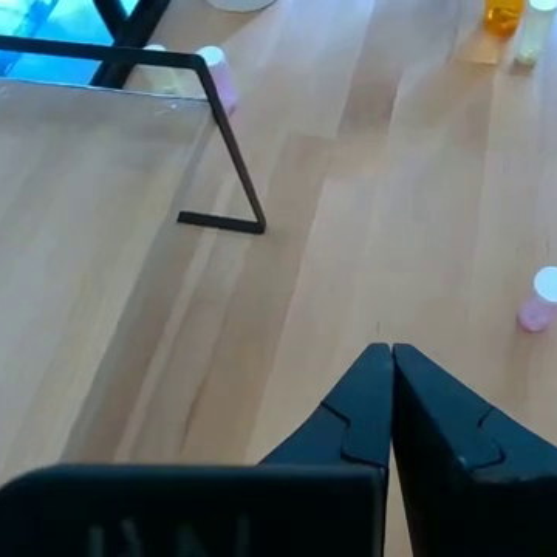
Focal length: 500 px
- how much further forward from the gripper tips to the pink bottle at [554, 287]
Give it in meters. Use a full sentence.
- The pink bottle at [554, 287] lies ahead of the gripper tips, along the gripper axis, by 0.212m.
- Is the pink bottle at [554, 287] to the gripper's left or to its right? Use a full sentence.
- Aligning the TCP with the pink bottle at [554, 287] requires a shift to the right.
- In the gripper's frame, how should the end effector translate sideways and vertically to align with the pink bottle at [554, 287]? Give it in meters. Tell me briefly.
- Go 0.127m to the right and 0.059m down.
